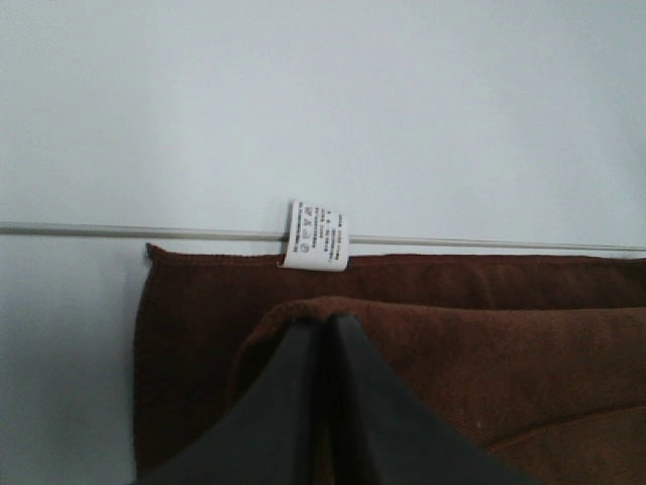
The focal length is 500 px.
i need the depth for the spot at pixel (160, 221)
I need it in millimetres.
187 mm

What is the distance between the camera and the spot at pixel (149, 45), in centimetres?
22 cm

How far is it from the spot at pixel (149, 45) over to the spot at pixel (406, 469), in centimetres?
21 cm

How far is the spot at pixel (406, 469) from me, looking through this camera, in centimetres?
6 cm

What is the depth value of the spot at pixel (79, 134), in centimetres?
19 cm

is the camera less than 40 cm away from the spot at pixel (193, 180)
Yes

